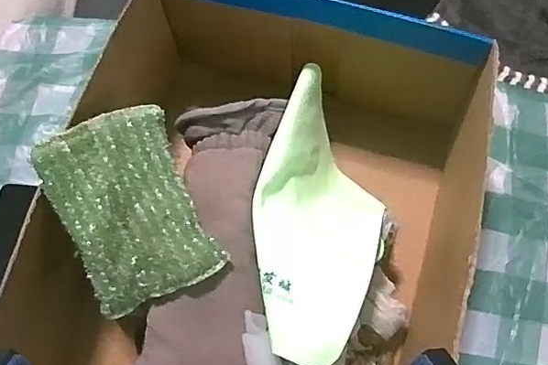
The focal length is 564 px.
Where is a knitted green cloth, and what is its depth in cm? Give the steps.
Position in the image: (127, 220)
Edges: (88, 119), (169, 298)
Size in the image = √((169 − 88)² + (298 − 119)²) = 196 px
True size ≈ 10.7 cm
Depth = focal length × true size ÷ size in the image = 564 × 10.7 ÷ 196 = 30.8 cm
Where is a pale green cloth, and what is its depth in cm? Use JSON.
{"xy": [312, 235], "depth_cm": 32.5}
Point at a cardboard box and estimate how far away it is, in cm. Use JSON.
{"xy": [473, 171], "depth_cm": 29.0}
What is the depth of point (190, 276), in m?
0.307
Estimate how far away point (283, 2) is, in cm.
32.9
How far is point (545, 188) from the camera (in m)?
0.373
